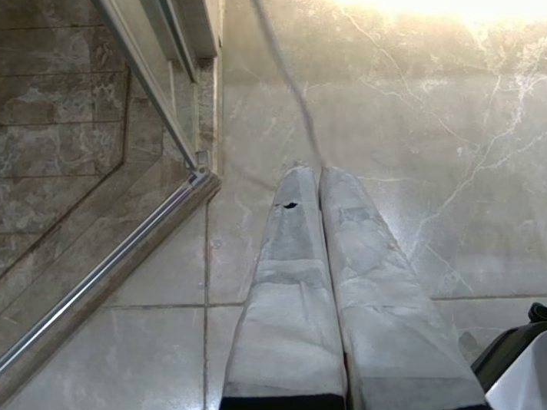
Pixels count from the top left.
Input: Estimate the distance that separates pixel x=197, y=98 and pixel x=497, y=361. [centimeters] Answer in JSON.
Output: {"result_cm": 46.7}
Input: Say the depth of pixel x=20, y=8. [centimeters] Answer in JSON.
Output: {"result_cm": 70.9}
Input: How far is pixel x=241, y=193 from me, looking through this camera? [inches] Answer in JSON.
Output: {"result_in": 26.1}
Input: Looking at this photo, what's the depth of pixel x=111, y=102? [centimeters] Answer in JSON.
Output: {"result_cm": 67.4}
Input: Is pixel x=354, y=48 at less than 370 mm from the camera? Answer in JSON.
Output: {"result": false}
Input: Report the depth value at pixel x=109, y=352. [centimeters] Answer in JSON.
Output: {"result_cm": 60.6}
